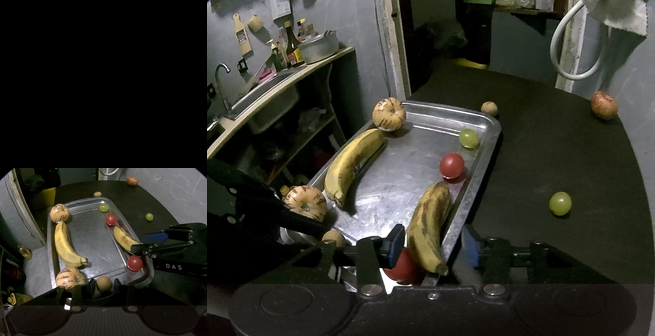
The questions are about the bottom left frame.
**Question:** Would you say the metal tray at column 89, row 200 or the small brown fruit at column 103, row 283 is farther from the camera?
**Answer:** The metal tray.

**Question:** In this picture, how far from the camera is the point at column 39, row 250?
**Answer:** Approximately 1006 millimetres.

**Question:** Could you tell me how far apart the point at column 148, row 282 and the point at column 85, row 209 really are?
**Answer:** Approximately 270 millimetres.

